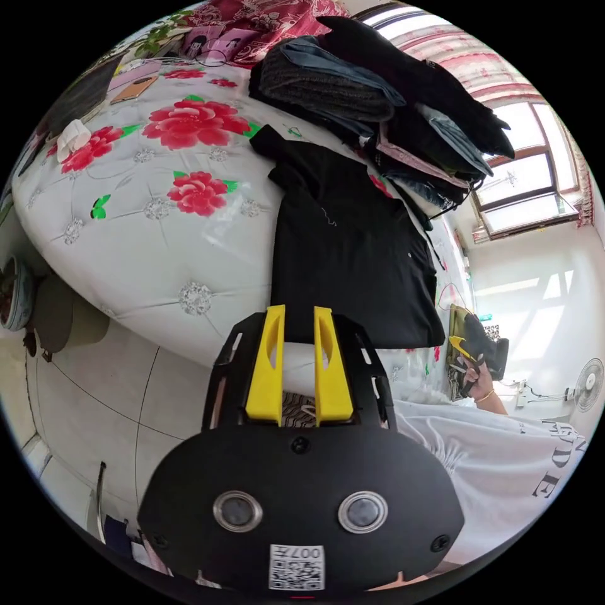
pixel <450, 229> minus pixel <254, 260> depth:
1.309 m
pixel <295, 295> vs pixel <205, 290> nearer:
pixel <205, 290>
distance camera to pixel <355, 200>:
0.421 m
depth of pixel <440, 353>:
0.660 m
measured depth of pixel <336, 174>:
0.397 m
distance from pixel <205, 290> to pixel <440, 353>:
0.908 m
